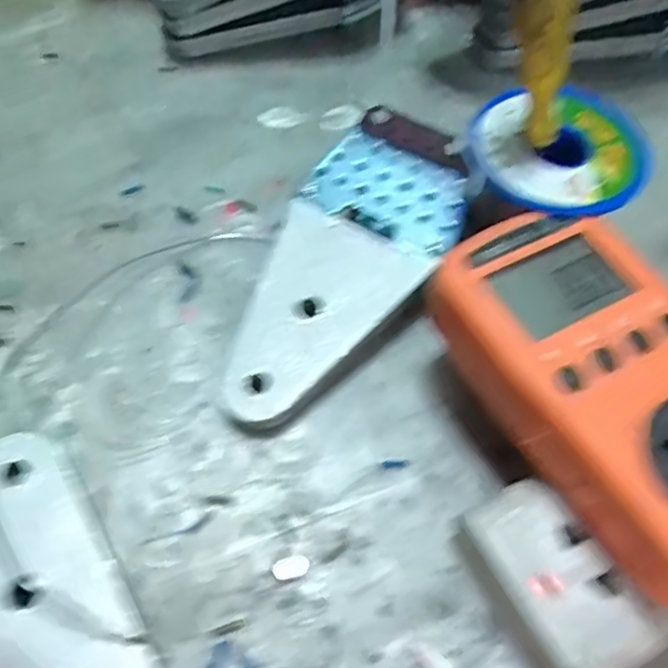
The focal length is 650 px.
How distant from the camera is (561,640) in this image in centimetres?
18.7

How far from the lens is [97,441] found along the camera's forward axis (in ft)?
0.792

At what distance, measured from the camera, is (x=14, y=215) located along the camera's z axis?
293 mm

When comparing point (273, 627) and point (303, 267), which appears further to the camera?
point (303, 267)

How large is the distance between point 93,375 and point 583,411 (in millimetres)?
180

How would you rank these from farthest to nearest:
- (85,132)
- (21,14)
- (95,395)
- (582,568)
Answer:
(21,14) → (85,132) → (95,395) → (582,568)

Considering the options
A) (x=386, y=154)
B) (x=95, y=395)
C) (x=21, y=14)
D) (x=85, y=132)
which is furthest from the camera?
(x=21, y=14)

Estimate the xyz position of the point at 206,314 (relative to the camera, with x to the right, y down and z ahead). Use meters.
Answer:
(-0.053, -0.008, 0.271)

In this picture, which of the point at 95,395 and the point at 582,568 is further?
the point at 95,395

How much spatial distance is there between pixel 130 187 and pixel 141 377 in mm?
101

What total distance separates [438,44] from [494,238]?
195 millimetres

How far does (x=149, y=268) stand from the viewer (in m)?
0.281

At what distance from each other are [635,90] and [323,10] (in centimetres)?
17.4

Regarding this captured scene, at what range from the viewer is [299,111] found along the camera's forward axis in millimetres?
339

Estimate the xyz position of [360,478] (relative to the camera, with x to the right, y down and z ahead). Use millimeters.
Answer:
(10, 53, 238)

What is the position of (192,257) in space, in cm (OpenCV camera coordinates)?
(-6.2, -3.3, 28.5)

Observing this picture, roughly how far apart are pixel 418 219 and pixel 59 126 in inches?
7.36

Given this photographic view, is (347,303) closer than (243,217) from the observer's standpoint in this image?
Yes

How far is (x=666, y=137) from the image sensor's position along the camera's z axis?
336 mm

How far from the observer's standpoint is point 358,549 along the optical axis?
224 mm

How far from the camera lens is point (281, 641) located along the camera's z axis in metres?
0.208

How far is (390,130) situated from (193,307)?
0.392ft

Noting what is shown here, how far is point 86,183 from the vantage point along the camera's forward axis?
1.003ft
